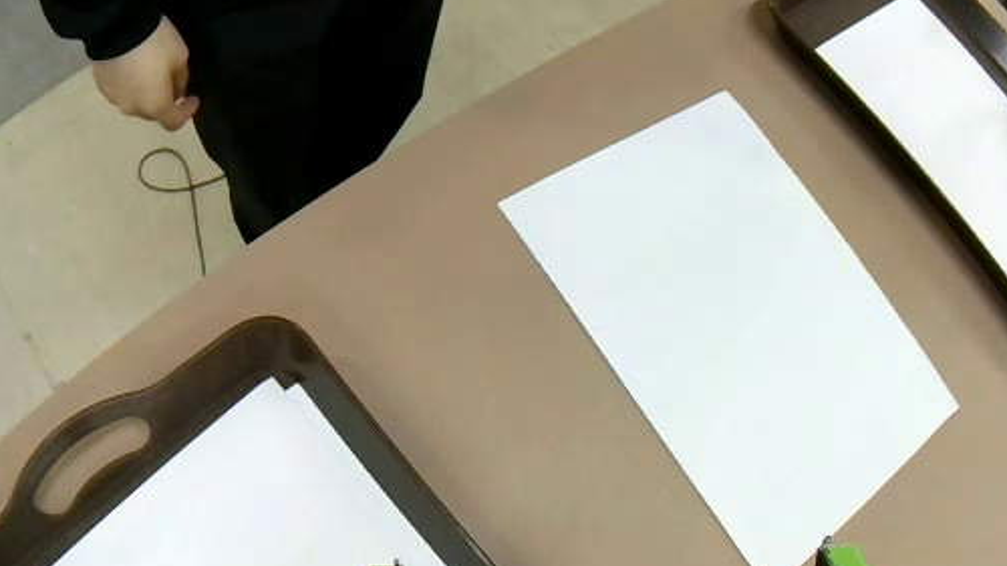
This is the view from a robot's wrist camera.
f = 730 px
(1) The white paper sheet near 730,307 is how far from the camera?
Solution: 47.0cm
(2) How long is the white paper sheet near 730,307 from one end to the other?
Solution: 29.4cm
